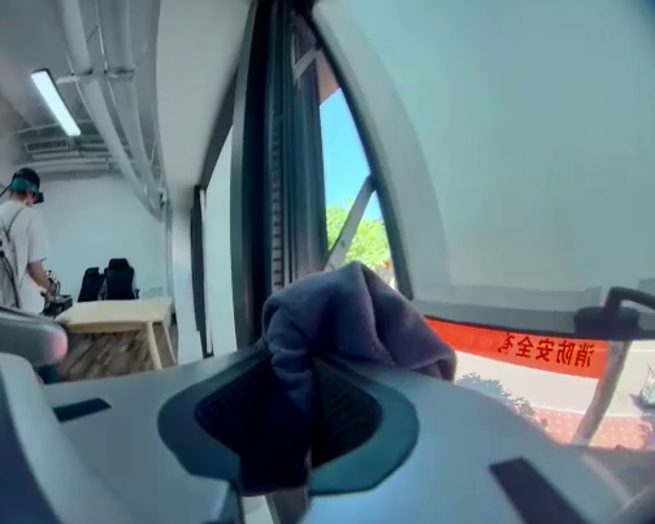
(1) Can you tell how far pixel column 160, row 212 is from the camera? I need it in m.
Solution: 2.475 m.
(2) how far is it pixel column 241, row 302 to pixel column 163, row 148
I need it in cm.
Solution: 131.6 cm.
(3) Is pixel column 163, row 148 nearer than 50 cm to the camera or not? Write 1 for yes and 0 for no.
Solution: 0
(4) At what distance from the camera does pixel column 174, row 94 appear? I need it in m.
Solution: 0.503 m.
